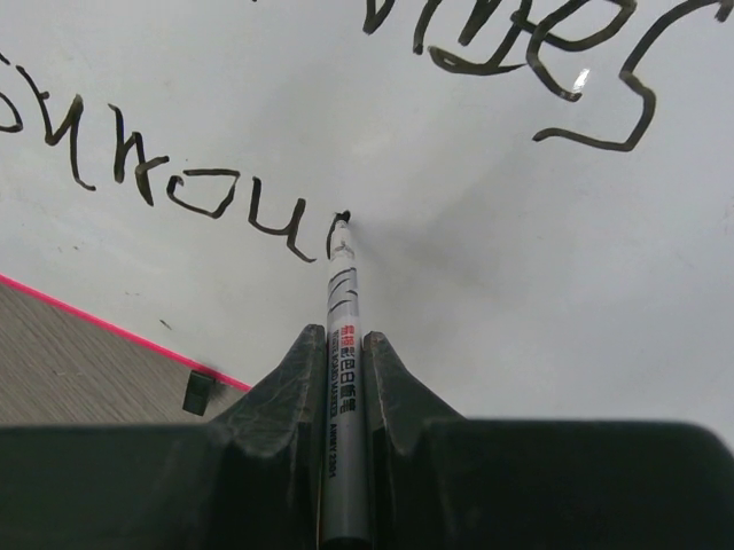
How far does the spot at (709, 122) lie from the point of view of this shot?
0.144 meters

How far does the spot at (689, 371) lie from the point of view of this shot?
0.199 meters

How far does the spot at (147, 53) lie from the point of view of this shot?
0.175 meters

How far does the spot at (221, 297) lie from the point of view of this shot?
0.244 meters

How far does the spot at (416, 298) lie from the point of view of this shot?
0.212 meters

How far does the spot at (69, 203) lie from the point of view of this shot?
0.231 meters

